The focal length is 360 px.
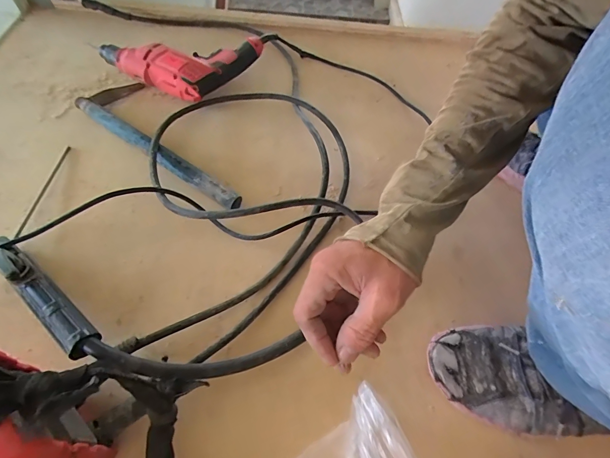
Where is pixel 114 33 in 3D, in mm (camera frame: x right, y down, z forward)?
(-407, -417, 764)

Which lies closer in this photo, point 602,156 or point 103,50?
point 602,156

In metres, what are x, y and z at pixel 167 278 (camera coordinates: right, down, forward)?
(-0.170, 0.062, 0.445)

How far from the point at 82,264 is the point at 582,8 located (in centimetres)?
56.1

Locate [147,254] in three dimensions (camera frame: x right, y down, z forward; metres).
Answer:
(-0.201, 0.032, 0.456)

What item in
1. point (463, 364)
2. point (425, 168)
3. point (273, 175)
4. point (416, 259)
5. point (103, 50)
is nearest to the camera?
point (416, 259)

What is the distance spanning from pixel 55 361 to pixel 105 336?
51 millimetres

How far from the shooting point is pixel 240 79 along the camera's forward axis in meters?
0.658

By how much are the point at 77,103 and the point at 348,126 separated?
0.440 meters

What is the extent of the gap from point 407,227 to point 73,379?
0.839 feet

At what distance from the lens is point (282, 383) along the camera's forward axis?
392 millimetres

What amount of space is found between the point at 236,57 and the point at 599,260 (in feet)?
2.164

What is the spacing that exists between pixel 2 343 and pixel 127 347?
0.162 m

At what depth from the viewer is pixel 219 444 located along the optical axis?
1.174 feet

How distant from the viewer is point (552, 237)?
4.75 inches

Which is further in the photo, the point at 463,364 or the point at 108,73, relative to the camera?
the point at 108,73

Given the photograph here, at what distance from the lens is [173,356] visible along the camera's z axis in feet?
1.307

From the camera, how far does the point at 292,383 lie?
39.4 centimetres

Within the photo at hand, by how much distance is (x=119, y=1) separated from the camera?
751 mm

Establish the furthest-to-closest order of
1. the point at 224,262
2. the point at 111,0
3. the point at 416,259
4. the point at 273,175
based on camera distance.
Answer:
the point at 111,0, the point at 273,175, the point at 224,262, the point at 416,259

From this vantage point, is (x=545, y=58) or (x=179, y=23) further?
(x=179, y=23)

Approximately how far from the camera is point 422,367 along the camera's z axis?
1.380 feet

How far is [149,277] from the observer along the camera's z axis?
0.444m
